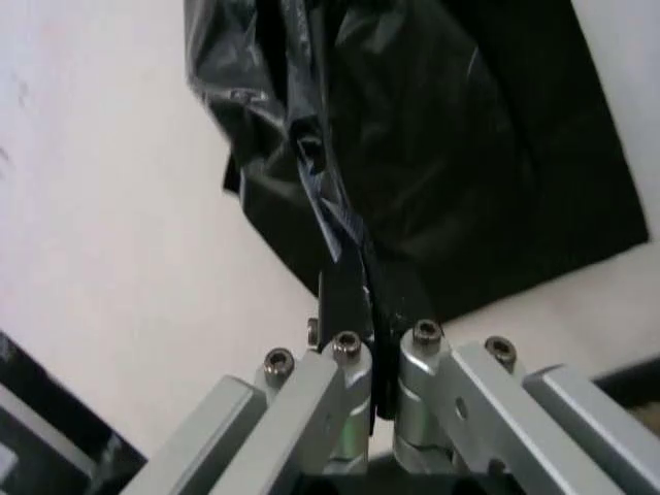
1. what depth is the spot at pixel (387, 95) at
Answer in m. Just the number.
0.28
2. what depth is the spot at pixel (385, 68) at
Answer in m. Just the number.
0.27
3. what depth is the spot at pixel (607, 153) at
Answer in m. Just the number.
0.27
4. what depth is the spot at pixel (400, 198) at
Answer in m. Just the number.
0.31
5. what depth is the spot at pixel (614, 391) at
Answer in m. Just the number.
0.39
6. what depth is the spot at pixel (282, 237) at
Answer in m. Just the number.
0.35
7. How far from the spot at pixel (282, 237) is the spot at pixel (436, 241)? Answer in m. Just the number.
0.16
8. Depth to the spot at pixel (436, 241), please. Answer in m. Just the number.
0.33
